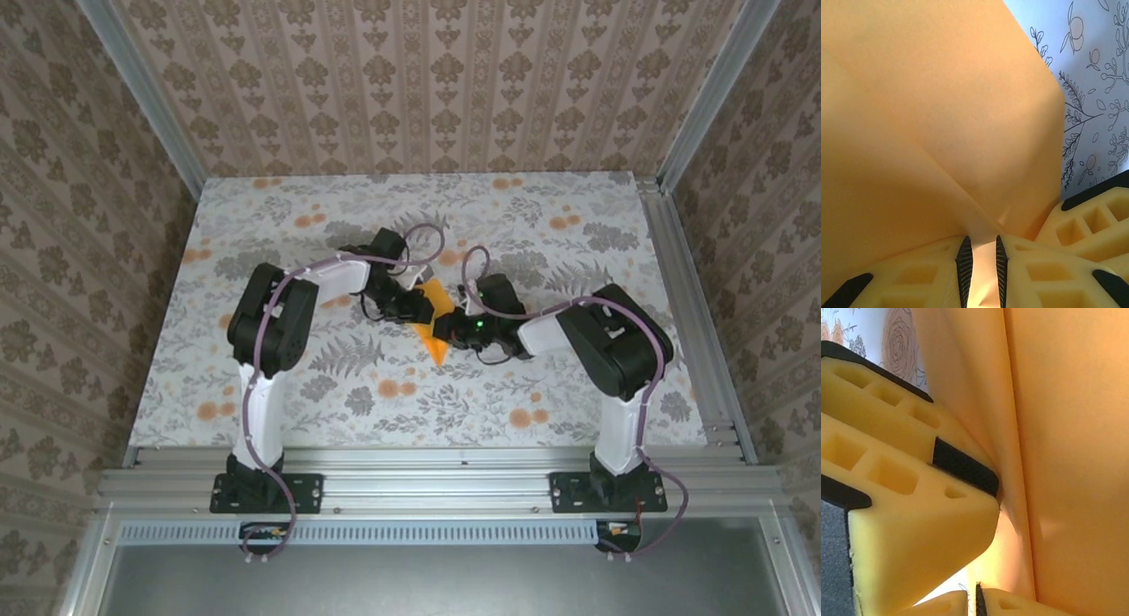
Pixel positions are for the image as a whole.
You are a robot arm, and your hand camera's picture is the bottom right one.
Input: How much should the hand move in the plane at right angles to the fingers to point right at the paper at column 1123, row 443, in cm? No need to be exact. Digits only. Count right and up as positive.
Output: [3, 5]
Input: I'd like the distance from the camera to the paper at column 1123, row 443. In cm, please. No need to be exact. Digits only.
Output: 7
